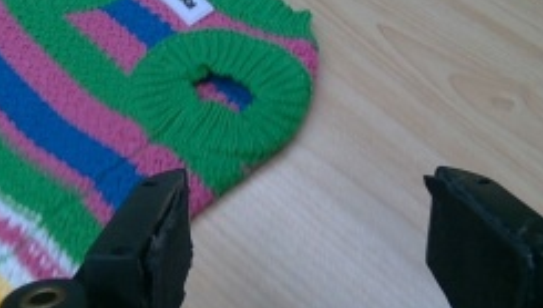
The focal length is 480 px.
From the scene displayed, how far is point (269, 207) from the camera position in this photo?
17.2cm

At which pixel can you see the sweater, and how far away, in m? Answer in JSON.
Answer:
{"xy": [1, 111], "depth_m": 0.180}

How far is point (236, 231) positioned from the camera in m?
0.167

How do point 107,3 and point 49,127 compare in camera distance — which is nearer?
point 49,127

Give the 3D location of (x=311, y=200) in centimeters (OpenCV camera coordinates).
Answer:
(1.4, 1.7, 17.4)

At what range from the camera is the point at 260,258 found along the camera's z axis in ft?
0.533

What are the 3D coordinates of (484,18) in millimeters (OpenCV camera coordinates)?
(99, -63, 226)

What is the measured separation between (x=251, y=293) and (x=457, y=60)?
135 mm

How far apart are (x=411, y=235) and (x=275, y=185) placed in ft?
0.168

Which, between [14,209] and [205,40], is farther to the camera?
[205,40]

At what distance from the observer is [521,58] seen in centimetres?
21.5

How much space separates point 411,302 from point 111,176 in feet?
0.362

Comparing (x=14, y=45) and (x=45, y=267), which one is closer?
(x=45, y=267)

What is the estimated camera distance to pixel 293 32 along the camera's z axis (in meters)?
0.209

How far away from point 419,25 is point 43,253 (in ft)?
0.596

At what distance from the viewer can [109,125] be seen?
0.178 metres

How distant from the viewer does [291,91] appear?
0.192m

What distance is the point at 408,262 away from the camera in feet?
0.538
